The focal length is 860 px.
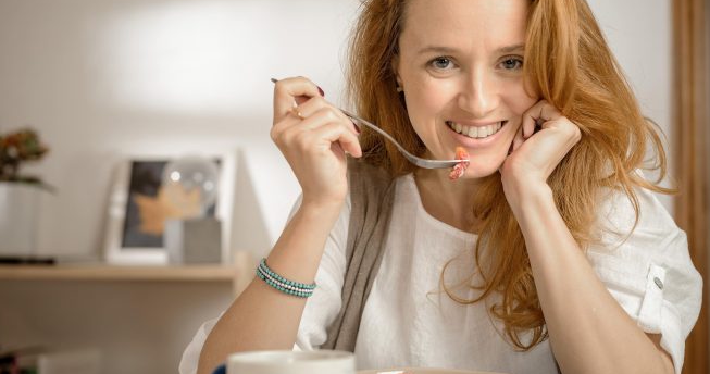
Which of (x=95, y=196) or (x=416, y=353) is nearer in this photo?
(x=416, y=353)

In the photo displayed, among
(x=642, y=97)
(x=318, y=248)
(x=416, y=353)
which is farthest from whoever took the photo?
(x=642, y=97)

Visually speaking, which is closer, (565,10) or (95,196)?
(565,10)

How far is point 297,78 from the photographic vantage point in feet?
3.87

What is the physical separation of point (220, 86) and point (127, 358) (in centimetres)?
88

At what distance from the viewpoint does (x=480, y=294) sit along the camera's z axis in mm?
1336

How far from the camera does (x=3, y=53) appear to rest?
2802mm

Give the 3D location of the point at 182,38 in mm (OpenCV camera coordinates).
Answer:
(-536, -460, 2671)

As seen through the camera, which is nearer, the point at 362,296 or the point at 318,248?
the point at 318,248

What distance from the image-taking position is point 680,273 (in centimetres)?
124

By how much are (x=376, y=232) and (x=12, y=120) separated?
70.5 inches

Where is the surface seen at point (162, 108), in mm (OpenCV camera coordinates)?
(-595, -244, 2667)

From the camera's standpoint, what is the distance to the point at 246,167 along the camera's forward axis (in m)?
2.59

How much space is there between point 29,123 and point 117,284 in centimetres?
60

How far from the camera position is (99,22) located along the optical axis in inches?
108

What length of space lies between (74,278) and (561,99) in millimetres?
1795

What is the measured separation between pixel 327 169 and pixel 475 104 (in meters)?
0.26

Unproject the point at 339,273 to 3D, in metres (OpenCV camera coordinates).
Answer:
(-0.02, 0.14, 1.37)

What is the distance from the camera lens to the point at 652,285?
1177 mm

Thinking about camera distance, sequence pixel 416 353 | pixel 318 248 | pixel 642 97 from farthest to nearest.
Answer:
1. pixel 642 97
2. pixel 416 353
3. pixel 318 248

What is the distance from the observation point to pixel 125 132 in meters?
2.69

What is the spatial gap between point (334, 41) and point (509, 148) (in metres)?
1.34

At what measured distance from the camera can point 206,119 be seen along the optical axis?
2.64m
